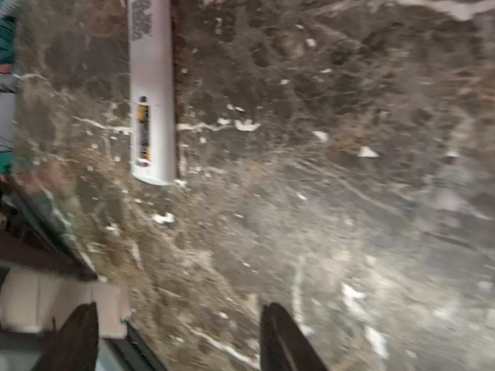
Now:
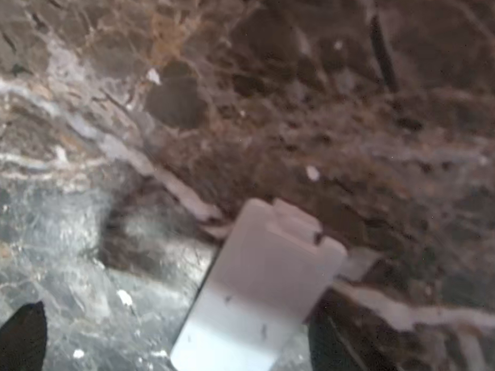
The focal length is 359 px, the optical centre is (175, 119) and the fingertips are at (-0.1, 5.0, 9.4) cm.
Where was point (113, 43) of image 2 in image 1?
out of view
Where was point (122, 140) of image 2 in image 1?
out of view
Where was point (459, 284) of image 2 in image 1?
out of view
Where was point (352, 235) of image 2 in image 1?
out of view
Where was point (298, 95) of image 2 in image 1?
out of view
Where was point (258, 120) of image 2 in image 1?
out of view
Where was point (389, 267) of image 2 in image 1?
out of view
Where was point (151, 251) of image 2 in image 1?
[326, 12]
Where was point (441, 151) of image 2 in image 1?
out of view
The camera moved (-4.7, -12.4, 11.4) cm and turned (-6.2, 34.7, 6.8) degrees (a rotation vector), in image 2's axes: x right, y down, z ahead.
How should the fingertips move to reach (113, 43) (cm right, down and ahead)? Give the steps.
Match in image 1: out of view, so can't triangulate
Depth: about 9.6 cm
Right of the camera = (x - centre x) * depth / focal length = (113 - 175) * 9.6 / 359 = -1.7 cm
Down from the camera = (y - centre y) * depth / focal length = (43 - 119) * 9.6 / 359 = -2.0 cm
From the fingertips = (right, down, depth) - fingertips = (-1.7, -2.0, 9.6) - (-0.1, 5.0, 9.4) = (-1.6, -7.0, 0.2) cm
Between the fingers? no
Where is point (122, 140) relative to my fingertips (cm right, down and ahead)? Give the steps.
Match in image 1: out of view, so can't triangulate
Depth: about 10.1 cm
Right of the camera = (x - centre x) * depth / focal length = (122 - 175) * 10.1 / 359 = -1.5 cm
Down from the camera = (y - centre y) * depth / focal length = (140 - 119) * 10.1 / 359 = 0.6 cm
From the fingertips = (right, down, depth) - fingertips = (-1.5, 0.6, 10.1) - (-0.1, 5.0, 9.4) = (-1.4, -4.4, 0.7) cm
Between the fingers? no
